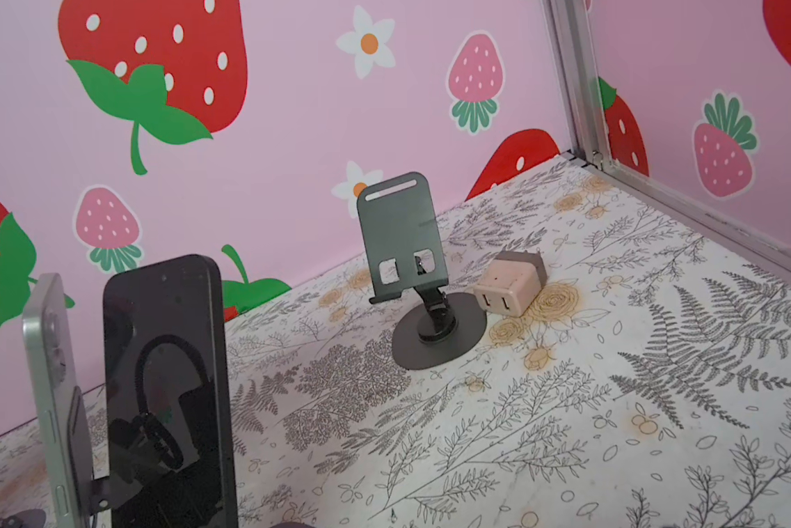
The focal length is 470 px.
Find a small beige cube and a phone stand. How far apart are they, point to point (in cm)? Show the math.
Small beige cube: at (510, 283), depth ≈ 35.0 cm
Phone stand: at (440, 329), depth ≈ 37.4 cm
Difference across the image ≈ 6.1 cm
Depth difference = 37.4 - 35.0 = 2.4 cm
Total distance = √(difference across the image² + depth difference²) = √(6.1² + 2.4²) = 6.6 cm
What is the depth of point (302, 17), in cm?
47.8
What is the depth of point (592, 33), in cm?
50.1
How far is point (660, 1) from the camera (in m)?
0.38
